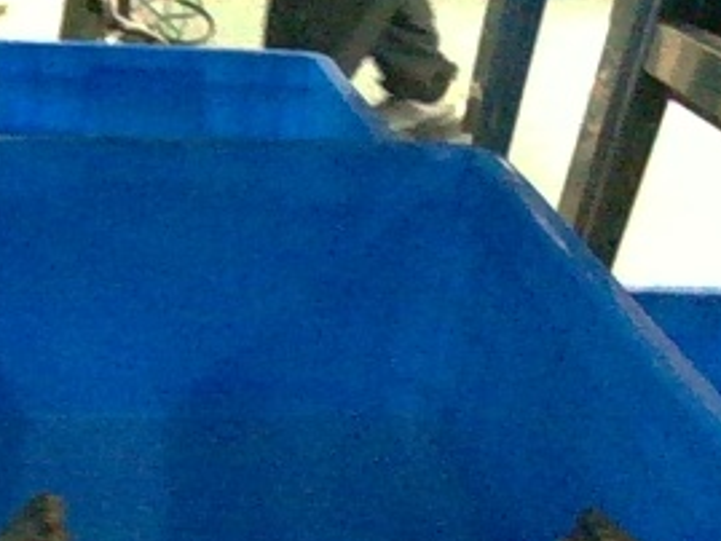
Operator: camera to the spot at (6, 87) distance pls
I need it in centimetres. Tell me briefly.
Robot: The distance from the camera to the spot at (6, 87) is 91.9 centimetres.
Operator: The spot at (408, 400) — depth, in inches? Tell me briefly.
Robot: The estimated depth of the spot at (408, 400) from the camera is 24.3 inches.
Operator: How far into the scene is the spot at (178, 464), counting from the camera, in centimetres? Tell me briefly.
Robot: The estimated depth of the spot at (178, 464) from the camera is 55.8 centimetres.
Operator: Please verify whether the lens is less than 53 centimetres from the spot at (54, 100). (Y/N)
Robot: N.
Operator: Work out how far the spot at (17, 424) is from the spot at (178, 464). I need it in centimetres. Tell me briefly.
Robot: Taking depth into account, the spot at (17, 424) and the spot at (178, 464) are 9.2 centimetres apart.
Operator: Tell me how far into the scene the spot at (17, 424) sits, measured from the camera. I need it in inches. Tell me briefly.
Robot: Looking through the camera, the spot at (17, 424) is about 22.2 inches away.
